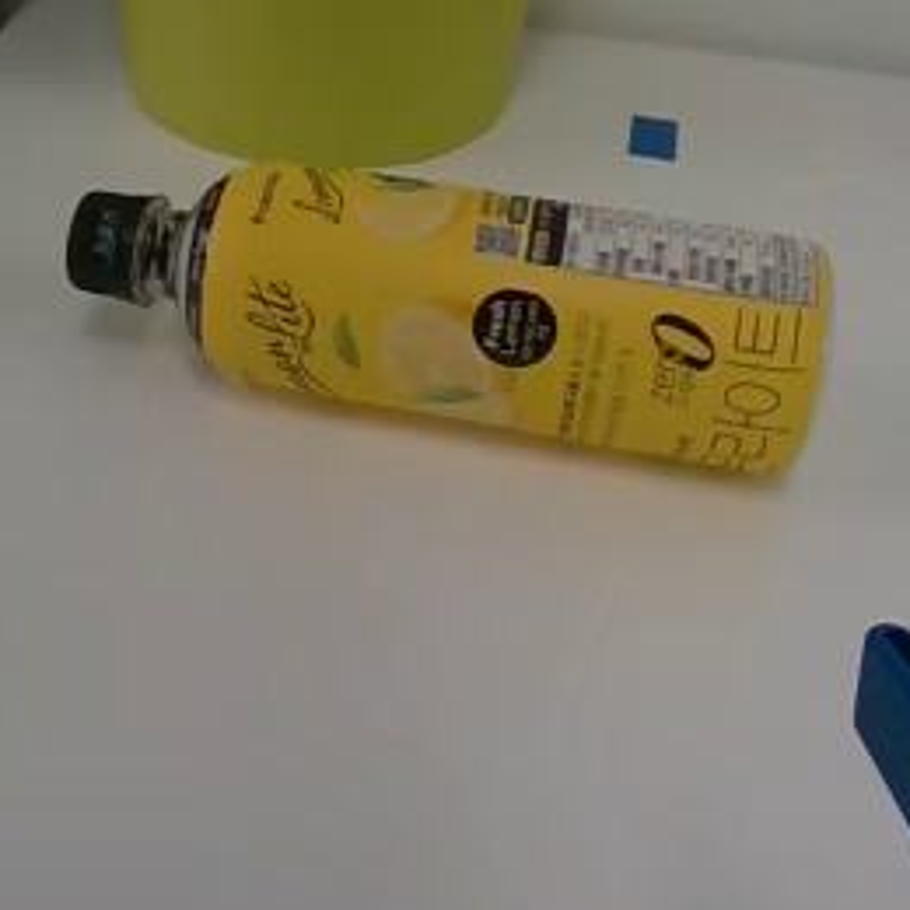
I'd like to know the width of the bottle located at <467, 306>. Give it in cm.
roughly 6.1 cm

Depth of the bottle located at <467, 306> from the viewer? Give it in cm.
The depth is 35.3 cm.

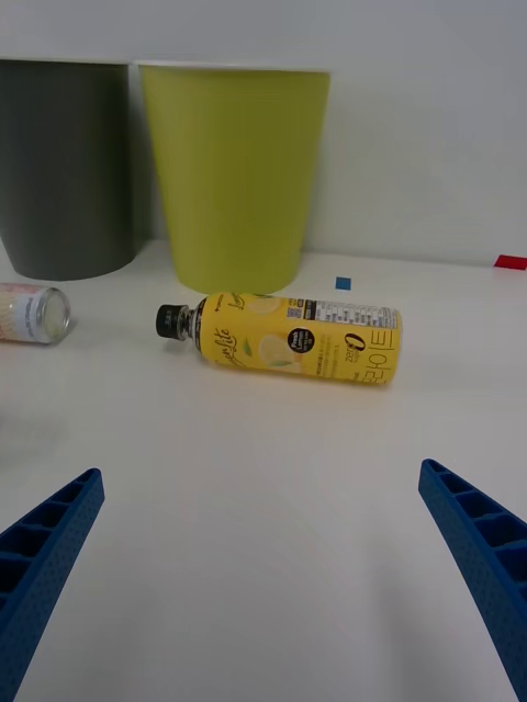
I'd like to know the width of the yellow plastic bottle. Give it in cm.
roughly 5.9 cm

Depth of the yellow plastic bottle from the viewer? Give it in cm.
The depth is 34.8 cm.

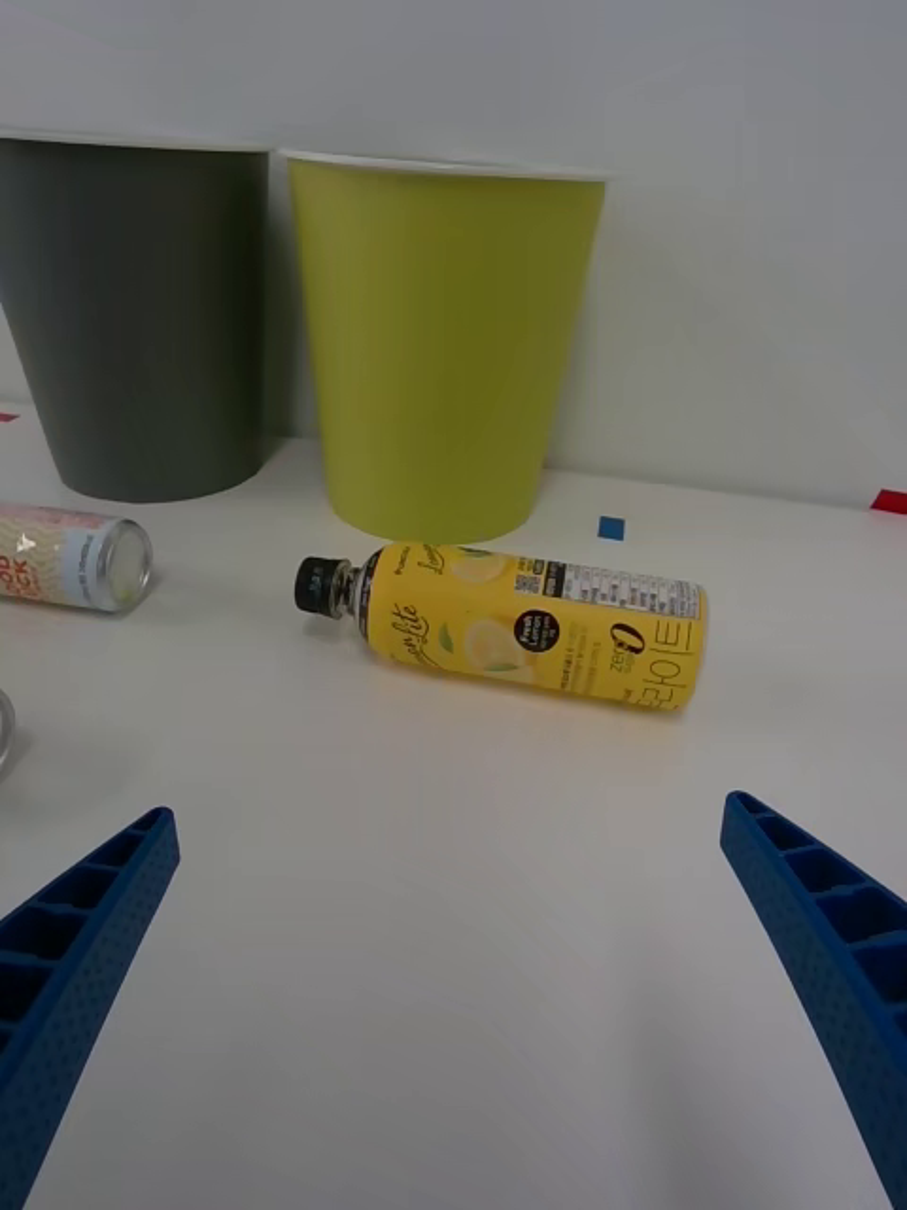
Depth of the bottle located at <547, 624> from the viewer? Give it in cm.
The depth is 35.1 cm.

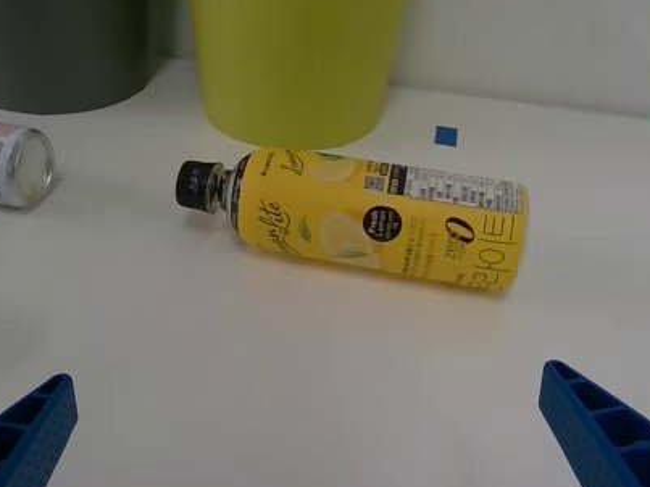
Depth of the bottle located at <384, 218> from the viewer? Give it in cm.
The depth is 35.1 cm.

